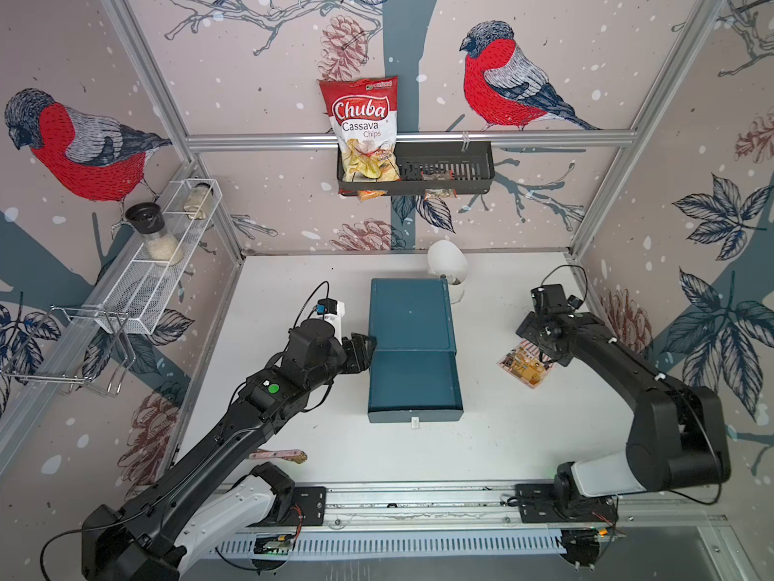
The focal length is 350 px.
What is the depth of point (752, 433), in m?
0.674
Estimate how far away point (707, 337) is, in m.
0.765
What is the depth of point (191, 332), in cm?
100.3
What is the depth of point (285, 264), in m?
1.227
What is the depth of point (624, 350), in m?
0.550
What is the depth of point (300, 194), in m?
1.111
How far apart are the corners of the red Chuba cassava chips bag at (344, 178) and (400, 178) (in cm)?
14.2
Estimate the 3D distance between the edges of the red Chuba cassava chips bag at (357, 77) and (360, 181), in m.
0.233
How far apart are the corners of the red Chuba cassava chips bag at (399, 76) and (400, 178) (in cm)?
22.8
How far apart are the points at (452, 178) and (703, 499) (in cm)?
91.7
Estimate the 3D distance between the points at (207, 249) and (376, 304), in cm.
61.9
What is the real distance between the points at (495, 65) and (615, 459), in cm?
84.9
